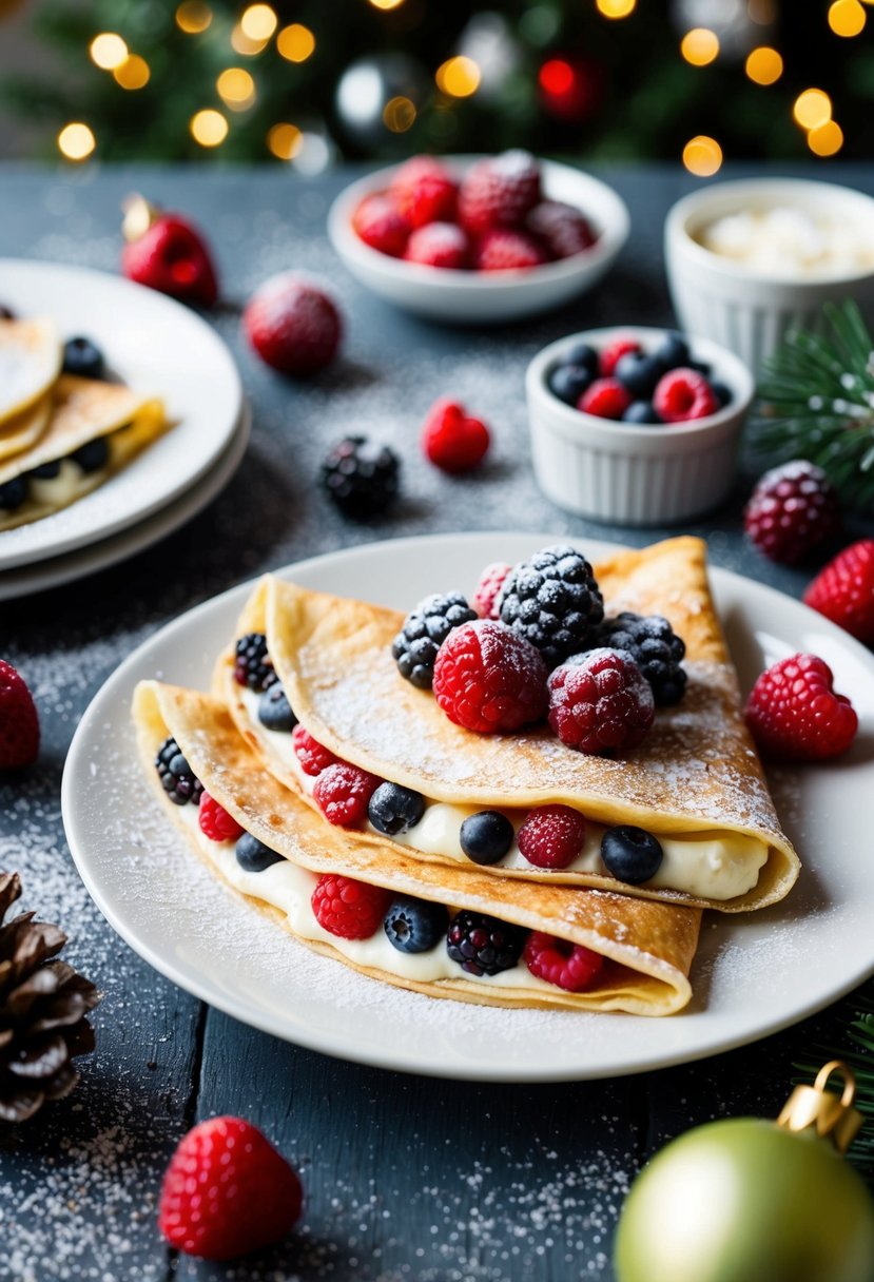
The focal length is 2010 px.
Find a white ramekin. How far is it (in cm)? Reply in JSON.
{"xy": [634, 449], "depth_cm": 65.8}
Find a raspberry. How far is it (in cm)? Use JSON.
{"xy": [227, 1191], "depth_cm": 43.4}
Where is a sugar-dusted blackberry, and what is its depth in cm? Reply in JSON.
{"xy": [552, 603], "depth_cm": 51.6}
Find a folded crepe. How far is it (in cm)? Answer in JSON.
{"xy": [532, 763], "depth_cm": 50.1}
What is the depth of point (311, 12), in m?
1.029
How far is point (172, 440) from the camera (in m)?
0.674
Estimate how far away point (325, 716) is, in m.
0.523
